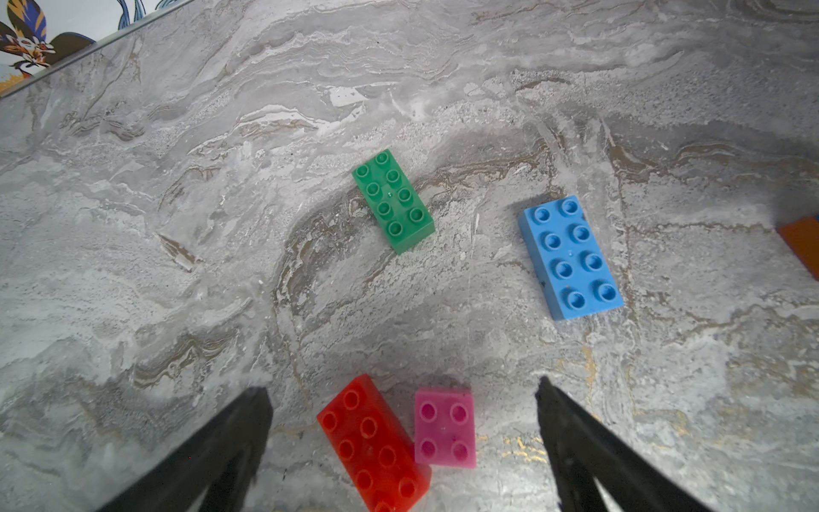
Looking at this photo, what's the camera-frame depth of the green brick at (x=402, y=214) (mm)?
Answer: 192 millimeters
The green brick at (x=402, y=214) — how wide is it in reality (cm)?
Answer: 3.1 centimeters
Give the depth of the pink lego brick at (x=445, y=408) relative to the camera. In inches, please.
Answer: 6.1 inches
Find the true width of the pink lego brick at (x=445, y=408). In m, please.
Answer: 0.031 meters
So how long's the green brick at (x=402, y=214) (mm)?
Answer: 67 millimeters
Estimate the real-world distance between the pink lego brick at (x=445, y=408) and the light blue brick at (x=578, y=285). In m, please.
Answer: 0.097 meters
